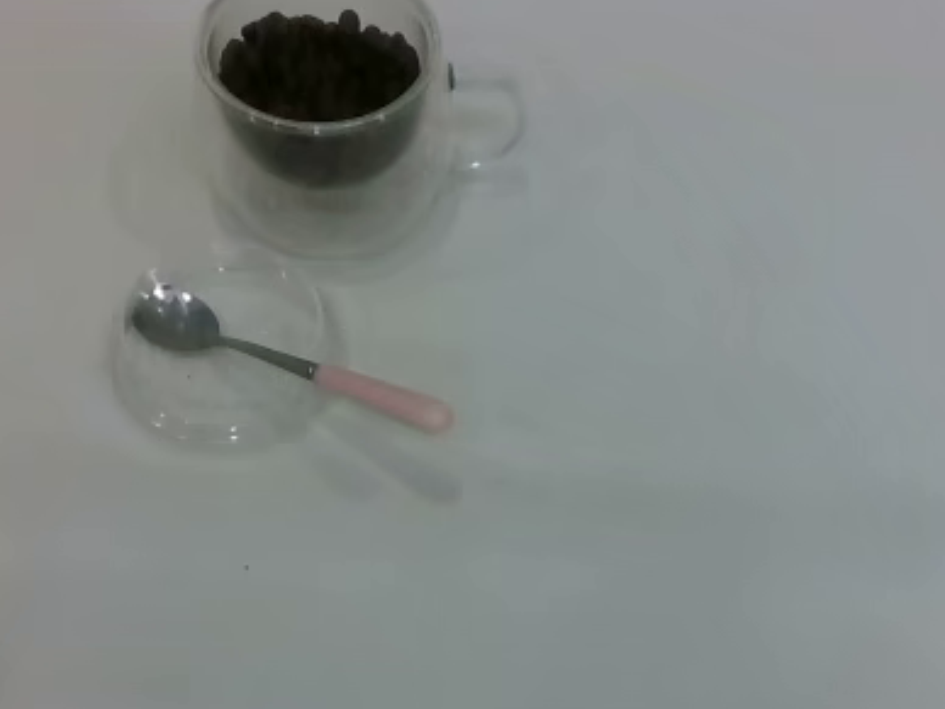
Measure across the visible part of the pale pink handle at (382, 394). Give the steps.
Physical size ≈ 5.5 cm
Edge pixels: (317, 369), (451, 422)
Apparent size = √((451 − 317)² + (422 − 369)²) = 144 px
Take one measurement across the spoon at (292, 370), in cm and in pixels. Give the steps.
Physical size ≈ 12.8 cm
Edge pixels: (133, 302), (437, 433)
Apparent size = √((437 − 133)² + (433 − 302)²) = 331 px
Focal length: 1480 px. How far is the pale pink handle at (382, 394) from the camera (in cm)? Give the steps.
Depth = focal length × physical size ÷ apparent size = 1480 × 5.5 ÷ 144 = 56.5 cm
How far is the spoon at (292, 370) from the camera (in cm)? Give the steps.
Depth = focal length × physical size ÷ apparent size = 1480 × 12.8 ÷ 331 = 57.2 cm
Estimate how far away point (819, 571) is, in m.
0.523
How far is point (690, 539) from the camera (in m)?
0.527
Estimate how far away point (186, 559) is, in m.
0.514
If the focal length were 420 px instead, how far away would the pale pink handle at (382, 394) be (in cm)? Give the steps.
Depth = focal length × physical size ÷ apparent size = 420 × 5.5 ÷ 144 = 16.0 cm
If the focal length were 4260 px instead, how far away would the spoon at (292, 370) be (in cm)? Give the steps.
Depth = focal length × physical size ÷ apparent size = 4260 × 12.8 ÷ 331 = 164.7 cm
